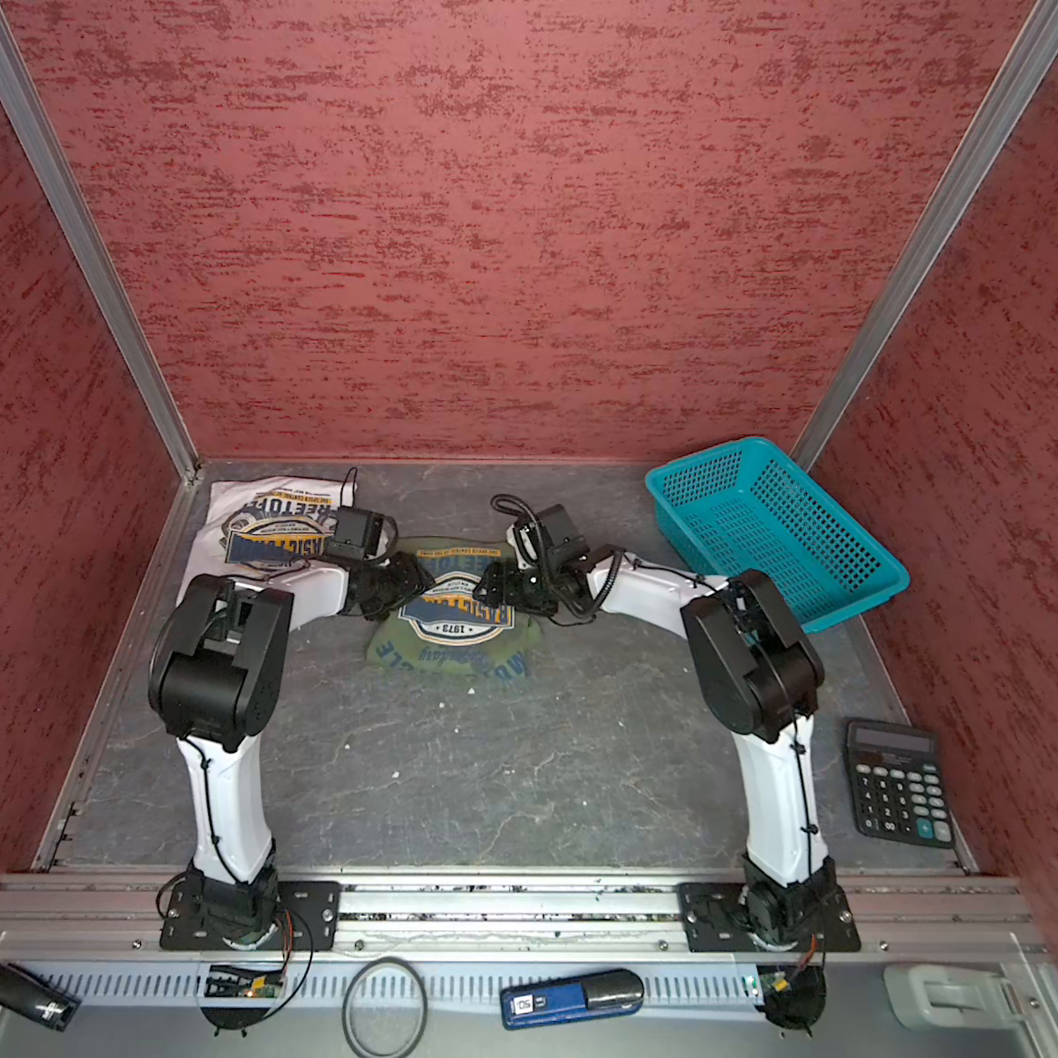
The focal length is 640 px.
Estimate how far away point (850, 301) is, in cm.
101.9
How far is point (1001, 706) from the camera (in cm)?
80.4
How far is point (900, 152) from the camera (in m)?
0.847
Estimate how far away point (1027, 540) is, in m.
0.772
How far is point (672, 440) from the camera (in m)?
1.233
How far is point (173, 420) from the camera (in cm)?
117.6
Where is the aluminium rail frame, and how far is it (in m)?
(26, 918), 0.765 m
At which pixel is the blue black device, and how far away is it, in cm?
(599, 992), 66.1 cm
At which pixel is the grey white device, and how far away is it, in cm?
(918, 993), 67.4 cm
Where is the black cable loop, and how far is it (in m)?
(374, 960), 0.720 m
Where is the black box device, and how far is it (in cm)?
(5, 986), 68.4 cm
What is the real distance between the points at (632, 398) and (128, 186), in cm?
85.0
